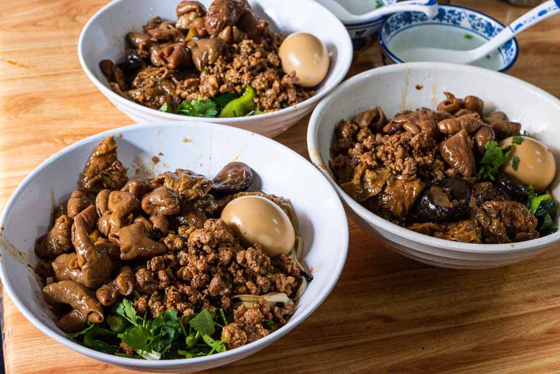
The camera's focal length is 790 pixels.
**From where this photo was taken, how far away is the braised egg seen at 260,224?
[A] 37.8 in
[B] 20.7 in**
[B] 20.7 in

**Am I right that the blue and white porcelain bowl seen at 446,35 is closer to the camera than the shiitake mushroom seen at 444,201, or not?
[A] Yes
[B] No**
[B] No

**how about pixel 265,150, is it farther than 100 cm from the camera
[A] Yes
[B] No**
[B] No

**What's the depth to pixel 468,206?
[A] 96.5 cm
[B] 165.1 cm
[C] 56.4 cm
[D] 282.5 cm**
[C] 56.4 cm

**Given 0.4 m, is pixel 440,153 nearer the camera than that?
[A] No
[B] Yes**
[A] No

